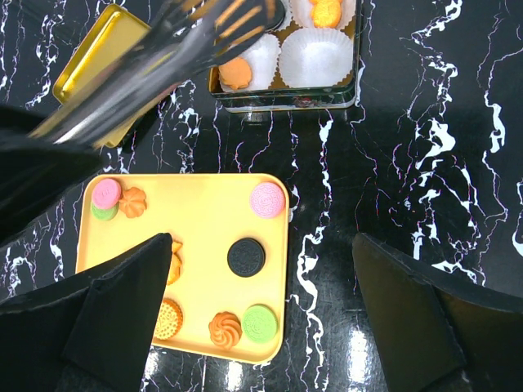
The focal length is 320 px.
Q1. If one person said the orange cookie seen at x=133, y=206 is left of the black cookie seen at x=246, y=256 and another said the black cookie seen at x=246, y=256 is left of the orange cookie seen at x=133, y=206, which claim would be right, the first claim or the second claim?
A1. The first claim

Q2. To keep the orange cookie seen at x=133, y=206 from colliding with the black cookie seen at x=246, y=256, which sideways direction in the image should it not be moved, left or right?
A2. Right

